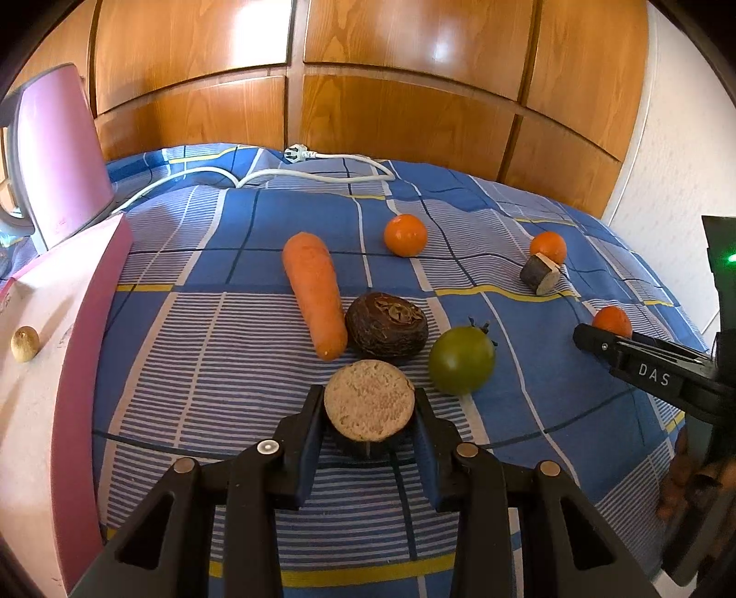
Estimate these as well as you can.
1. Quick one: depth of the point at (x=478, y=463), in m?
Looks like 0.069 metres.
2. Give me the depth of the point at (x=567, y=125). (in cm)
Around 35.0 centimetres.
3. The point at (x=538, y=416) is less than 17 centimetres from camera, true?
yes
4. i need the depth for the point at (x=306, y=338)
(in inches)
Somewhere near 5.7 inches.
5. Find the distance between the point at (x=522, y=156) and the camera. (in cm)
Roughly 41.0 centimetres.
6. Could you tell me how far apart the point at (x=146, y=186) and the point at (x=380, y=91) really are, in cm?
39.0 centimetres
